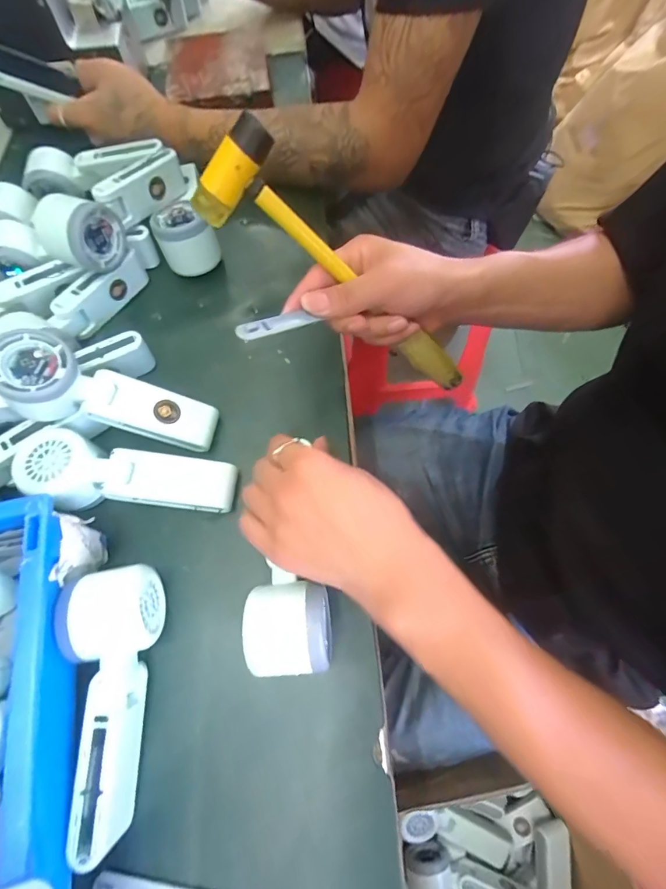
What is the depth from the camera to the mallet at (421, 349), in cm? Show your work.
Edge pixels: (236, 121), (454, 389)
True size across the line of sight ≈ 26.8 cm
Size in the image = sqrt((454 - 236)^2 + (389 - 121)^2) = 345 px
Focal length ≈ 410 px
Depth = focal length * true size / size in the image = 410 * 26.8 / 345 = 31.8 cm
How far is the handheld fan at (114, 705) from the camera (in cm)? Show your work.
Edge pixels: (93, 572), (93, 870)
True size across the line of sight ≈ 20.6 cm
Size in the image = 870 - 572 = 298 px
Depth = focal length * true size / size in the image = 410 * 20.6 / 298 = 28.3 cm
